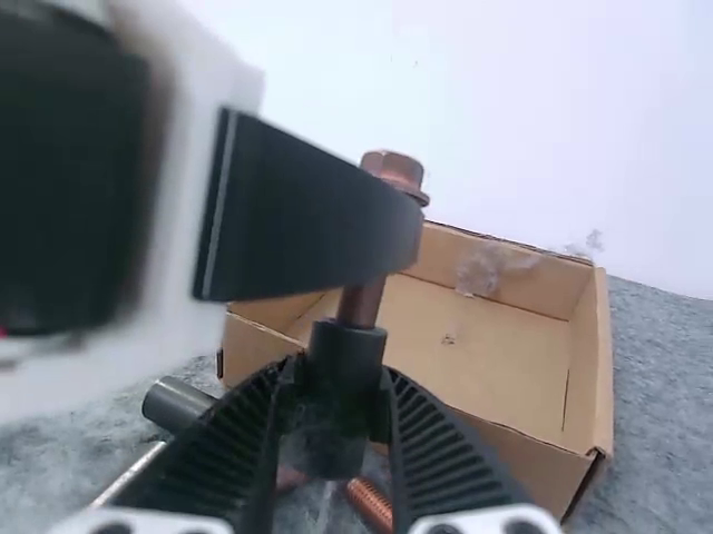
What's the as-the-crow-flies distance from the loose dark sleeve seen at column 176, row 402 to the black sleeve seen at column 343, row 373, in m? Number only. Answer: 0.112
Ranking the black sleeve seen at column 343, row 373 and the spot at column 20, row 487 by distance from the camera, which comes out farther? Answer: spot at column 20, row 487
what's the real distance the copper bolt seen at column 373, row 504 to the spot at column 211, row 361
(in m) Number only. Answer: 0.113
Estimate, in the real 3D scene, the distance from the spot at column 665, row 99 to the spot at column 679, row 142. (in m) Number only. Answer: 0.035
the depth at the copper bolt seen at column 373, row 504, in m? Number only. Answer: 0.183
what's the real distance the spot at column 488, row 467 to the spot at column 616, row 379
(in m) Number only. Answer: 0.231
